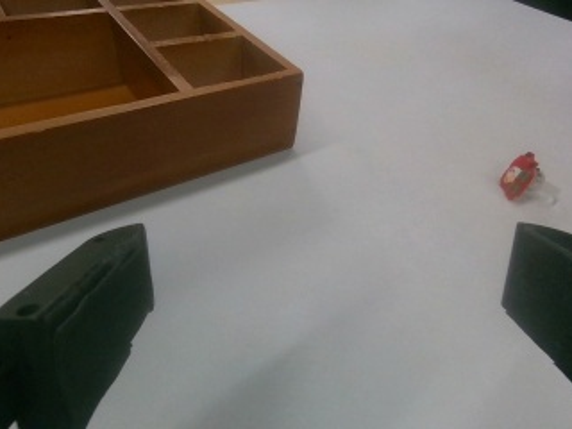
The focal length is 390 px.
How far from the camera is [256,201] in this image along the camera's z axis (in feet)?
0.711

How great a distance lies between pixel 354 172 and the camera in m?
0.243

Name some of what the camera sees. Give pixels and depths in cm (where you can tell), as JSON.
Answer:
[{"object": "box", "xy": [88, 134], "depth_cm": 17.2}, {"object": "ring", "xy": [521, 177]}]

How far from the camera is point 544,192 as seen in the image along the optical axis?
0.811 feet

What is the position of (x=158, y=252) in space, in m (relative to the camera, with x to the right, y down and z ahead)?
(-0.061, 0.018, 0.186)

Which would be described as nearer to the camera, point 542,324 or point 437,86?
point 542,324

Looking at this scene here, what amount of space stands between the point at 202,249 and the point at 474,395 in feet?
0.438

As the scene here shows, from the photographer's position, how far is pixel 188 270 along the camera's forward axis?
7.10 inches

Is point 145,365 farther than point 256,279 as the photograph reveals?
No

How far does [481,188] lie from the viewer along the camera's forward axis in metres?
0.244

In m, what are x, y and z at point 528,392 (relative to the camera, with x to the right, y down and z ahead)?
(0.099, 0.073, 0.156)

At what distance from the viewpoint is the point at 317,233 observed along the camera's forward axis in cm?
20.5

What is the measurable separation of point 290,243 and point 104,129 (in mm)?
102

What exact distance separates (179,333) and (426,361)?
0.103 meters

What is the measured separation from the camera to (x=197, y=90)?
19.2 centimetres

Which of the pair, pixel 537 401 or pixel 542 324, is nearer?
pixel 542 324

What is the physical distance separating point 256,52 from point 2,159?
148 millimetres

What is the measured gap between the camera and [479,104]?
320mm
